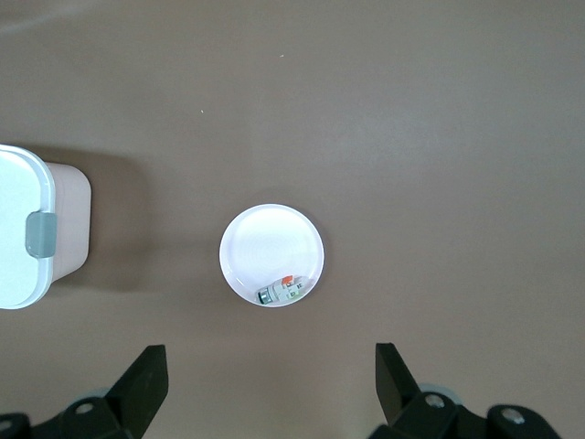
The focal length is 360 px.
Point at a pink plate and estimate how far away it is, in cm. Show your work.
Pixel: (270, 242)
Edge pixels: (234, 218), (308, 292)
Size in the image = √((308 - 234)² + (292 - 218)²) = 105 px
Actual size ≈ 18.4 cm
Depth = focal length × actual size / size in the image = 360 × 18.4 / 105 = 63.1 cm
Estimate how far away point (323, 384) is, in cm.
66.5
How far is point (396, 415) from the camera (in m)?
0.12
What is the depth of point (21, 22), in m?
0.62
